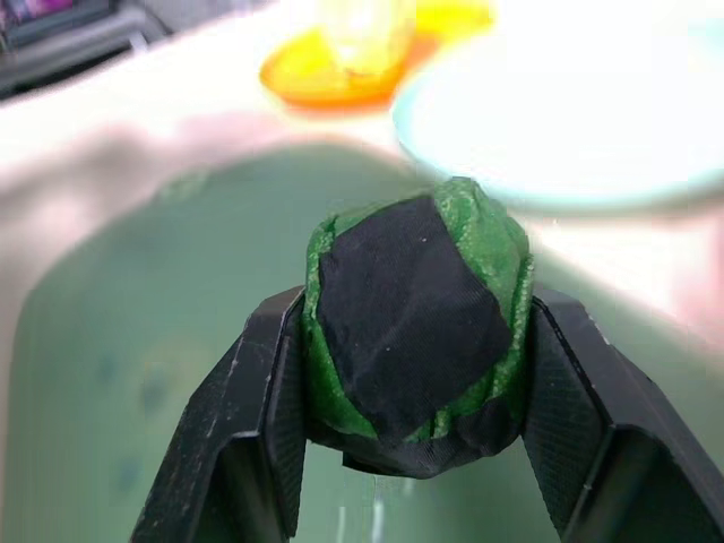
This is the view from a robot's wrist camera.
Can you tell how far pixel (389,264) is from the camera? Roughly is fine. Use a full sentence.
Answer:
Measured from the camera, pixel (389,264) is 7 centimeters away.
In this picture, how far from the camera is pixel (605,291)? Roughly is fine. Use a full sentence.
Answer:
Pixel (605,291) appears at a camera distance of 16 centimeters.
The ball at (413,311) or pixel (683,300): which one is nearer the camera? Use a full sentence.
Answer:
For the ball at (413,311) versus pixel (683,300), closer to the camera is the ball at (413,311).
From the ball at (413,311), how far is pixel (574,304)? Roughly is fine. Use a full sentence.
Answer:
Between the ball at (413,311) and pixel (574,304), the distance is 3 centimeters.
